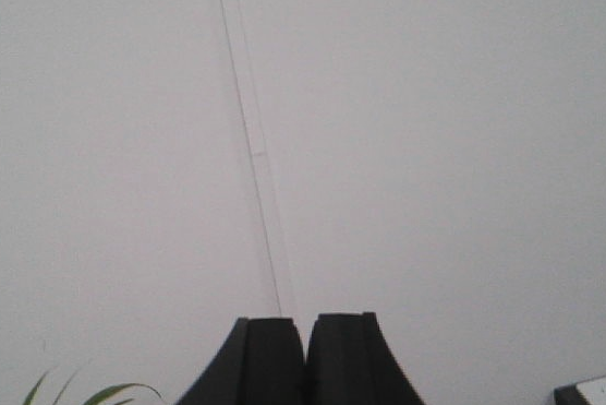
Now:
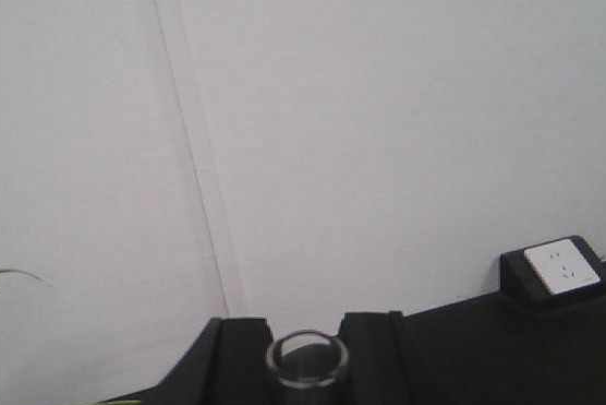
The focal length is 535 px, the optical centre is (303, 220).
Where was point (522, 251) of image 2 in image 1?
[574, 385]
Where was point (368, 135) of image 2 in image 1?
[420, 279]
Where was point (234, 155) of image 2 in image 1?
[310, 296]
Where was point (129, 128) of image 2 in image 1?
[230, 275]
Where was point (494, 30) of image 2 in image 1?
[517, 194]
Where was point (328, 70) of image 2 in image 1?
[384, 228]
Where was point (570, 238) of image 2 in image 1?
out of view
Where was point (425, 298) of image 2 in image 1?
out of view
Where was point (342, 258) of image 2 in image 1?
hidden
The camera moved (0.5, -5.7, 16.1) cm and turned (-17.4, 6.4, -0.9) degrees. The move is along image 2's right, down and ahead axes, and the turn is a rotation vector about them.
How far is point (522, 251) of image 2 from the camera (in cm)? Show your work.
Match in image 1: (574, 385)
Lens distortion: small
Without the rotation = (574, 385) rotated by (17.4, -6.4, 0.9) degrees = (491, 217)
Parallax in y = 217 - 251 = -34 px
Pixels from centre = 217 - 220 = -3 px
Depth = (focal length * move down - pixels from centre * move ahead) / parallax = (535 * (-5.7) - (-3) * 16.1) / (-34) = (-3049.5 - (-48.3)) / (-34) = -3001.2 / (-34) = 88.3 cm
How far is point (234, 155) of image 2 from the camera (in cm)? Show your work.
Match in image 1: (310, 296)
Lens distortion: small
Without the rotation = (310, 296) rotated by (17.4, -6.4, 0.9) degrees = (250, 132)
Parallax in y = 132 - 155 = -23 px
Pixels from centre = 132 - 220 = -88 px
Depth = (focal length * move down - pixels from centre * move ahead) / parallax = (535 * (-5.7) - (-88) * 16.1) / (-23) = (-3049.5 - (-1416.8)) / (-23) = -1632.7 / (-23) = 71.0 cm
